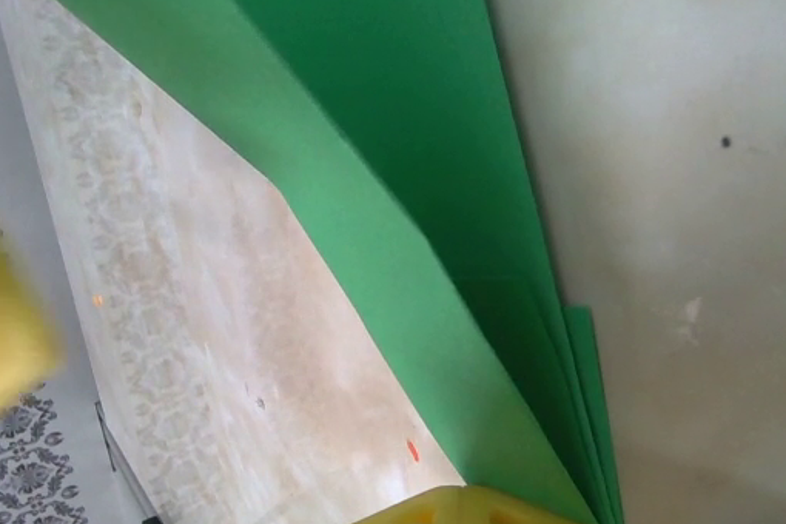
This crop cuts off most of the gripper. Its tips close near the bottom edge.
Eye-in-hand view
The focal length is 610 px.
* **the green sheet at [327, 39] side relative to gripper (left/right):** left
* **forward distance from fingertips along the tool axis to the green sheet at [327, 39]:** 7 mm
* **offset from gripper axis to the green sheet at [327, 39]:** 16 mm left and 68 mm up
